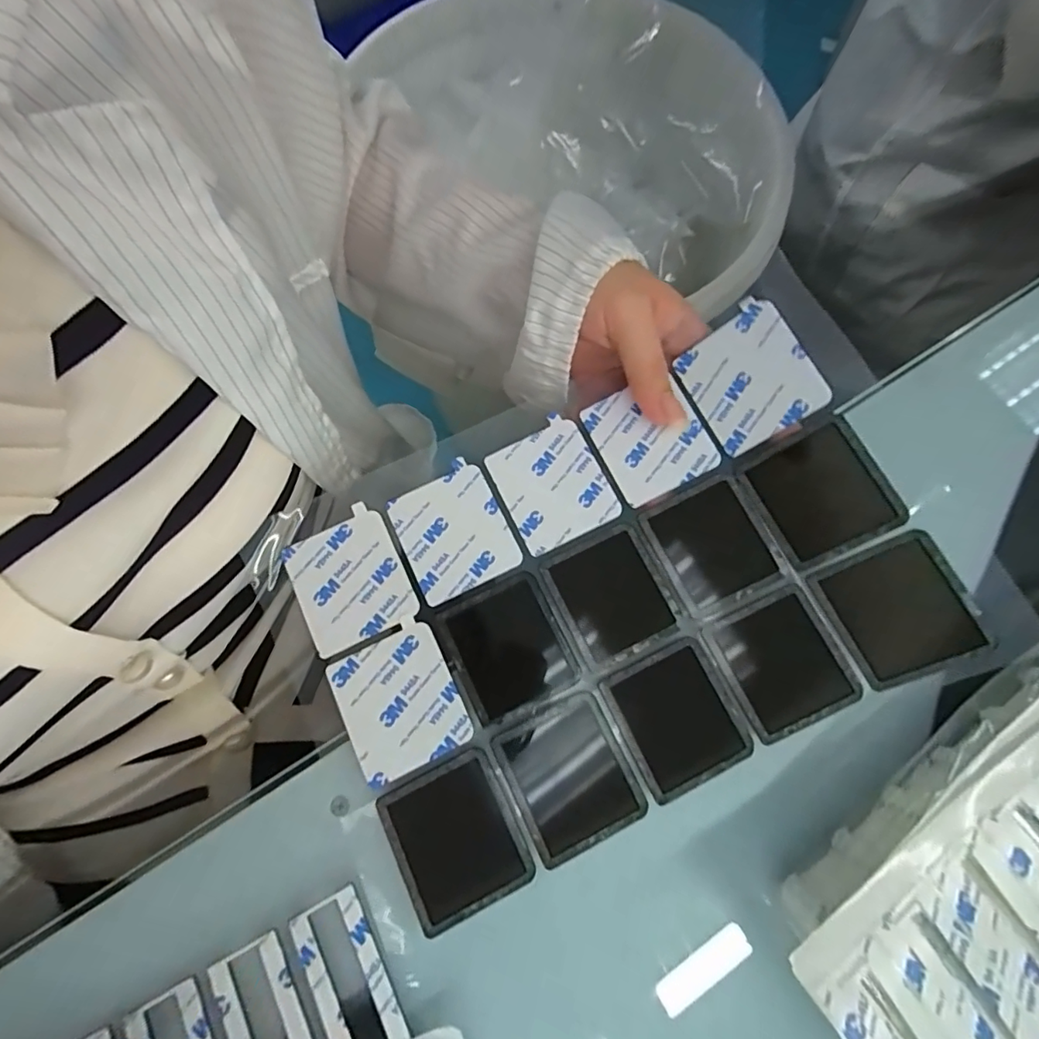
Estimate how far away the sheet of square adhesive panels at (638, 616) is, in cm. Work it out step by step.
Edge pixels: (353, 752), (884, 476)
Real size ≈ 25.9 cm
Size in the image = √((884 - 353)² + (752 - 476)²) = 598 px
Focal length ≈ 530 px
Distance = focal length × real size / size in the image = 530 × 25.9 / 598 = 23.0 cm
